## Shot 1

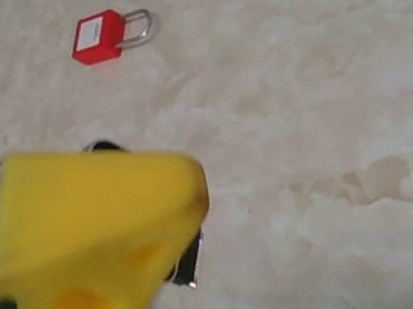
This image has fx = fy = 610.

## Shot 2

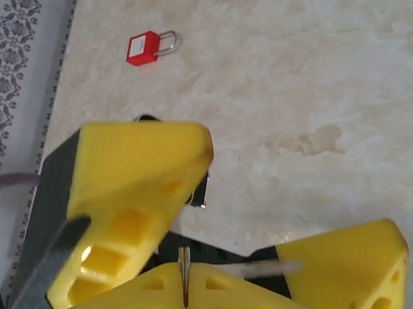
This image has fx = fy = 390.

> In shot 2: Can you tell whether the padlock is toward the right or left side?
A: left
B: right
A
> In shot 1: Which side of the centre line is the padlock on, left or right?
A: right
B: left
B
